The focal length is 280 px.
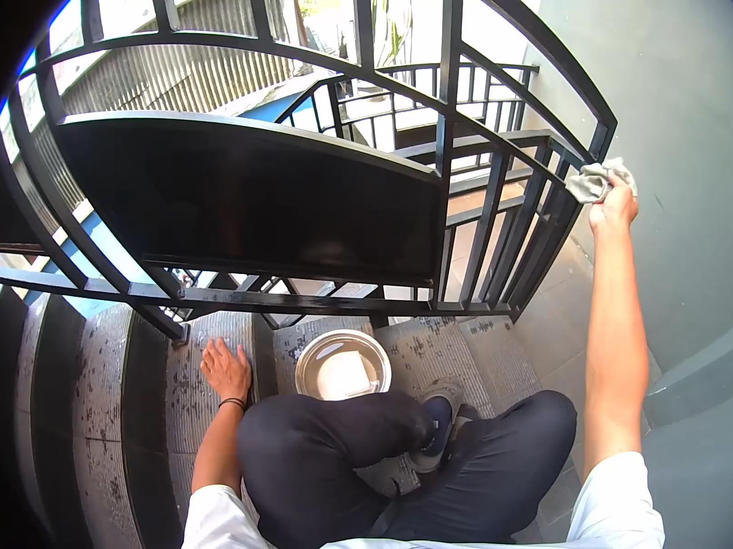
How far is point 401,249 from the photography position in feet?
2.008

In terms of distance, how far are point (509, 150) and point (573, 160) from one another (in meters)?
0.312

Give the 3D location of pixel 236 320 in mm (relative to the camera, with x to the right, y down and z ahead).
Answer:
(-339, 117, 672)

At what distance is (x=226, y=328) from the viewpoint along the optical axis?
661mm

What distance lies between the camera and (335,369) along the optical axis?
699 millimetres

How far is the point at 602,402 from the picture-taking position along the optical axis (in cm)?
22.3

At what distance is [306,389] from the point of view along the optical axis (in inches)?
25.48

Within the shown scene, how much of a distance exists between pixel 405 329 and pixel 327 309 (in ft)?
0.993

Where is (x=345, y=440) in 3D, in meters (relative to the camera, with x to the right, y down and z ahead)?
(-0.032, 0.214, 0.320)

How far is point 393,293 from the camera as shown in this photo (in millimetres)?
1389

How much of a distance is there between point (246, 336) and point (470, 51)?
72.7cm

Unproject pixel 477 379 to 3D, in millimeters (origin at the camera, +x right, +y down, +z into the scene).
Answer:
(351, 339, 814)

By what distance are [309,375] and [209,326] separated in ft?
1.000

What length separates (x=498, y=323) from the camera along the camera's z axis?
1.096 m

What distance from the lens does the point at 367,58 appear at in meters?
0.274

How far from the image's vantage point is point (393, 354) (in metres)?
0.920

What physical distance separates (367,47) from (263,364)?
2.266ft
